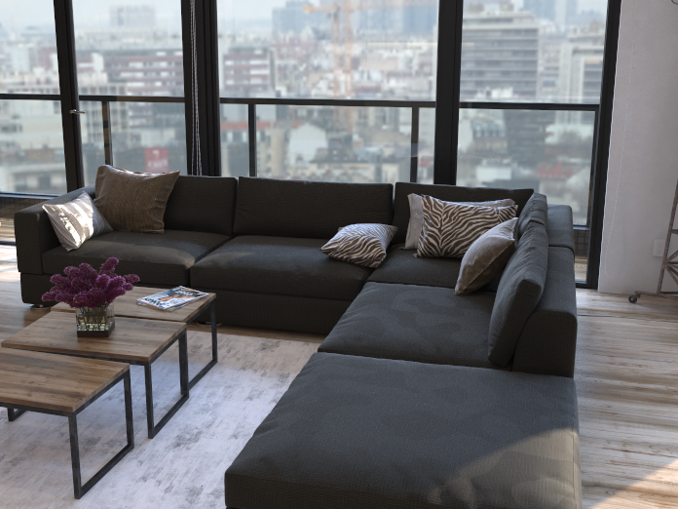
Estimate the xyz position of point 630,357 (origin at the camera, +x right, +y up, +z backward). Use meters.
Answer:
(1.42, -0.50, -4.33)

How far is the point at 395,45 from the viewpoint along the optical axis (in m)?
5.33

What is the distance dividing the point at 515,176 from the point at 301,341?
1.82 m

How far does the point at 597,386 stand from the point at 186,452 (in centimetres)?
188

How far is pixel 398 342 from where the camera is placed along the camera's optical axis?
3.47 meters

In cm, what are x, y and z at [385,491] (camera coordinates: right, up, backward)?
(13, -66, -242)

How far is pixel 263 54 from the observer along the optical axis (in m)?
5.54

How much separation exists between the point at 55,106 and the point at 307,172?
1886 millimetres

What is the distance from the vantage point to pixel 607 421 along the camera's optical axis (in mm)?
3647

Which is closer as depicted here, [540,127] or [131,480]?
[131,480]

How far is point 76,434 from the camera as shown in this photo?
9.58 feet

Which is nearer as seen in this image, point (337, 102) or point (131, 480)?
point (131, 480)

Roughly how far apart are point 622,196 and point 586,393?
1.67 m

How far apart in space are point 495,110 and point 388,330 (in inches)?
87.3

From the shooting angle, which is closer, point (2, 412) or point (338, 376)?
point (338, 376)

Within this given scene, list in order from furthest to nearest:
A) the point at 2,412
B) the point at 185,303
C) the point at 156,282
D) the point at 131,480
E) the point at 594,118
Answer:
the point at 594,118
the point at 156,282
the point at 185,303
the point at 2,412
the point at 131,480

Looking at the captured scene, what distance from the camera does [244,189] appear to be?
5.21 m

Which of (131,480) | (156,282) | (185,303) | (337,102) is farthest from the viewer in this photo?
(337,102)

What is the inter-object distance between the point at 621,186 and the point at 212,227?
2432mm

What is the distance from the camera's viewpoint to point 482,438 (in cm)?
267

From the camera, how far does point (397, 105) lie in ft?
17.8

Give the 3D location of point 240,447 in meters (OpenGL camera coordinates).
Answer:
(-0.39, -0.75, -3.36)

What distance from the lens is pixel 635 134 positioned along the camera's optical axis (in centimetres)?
506
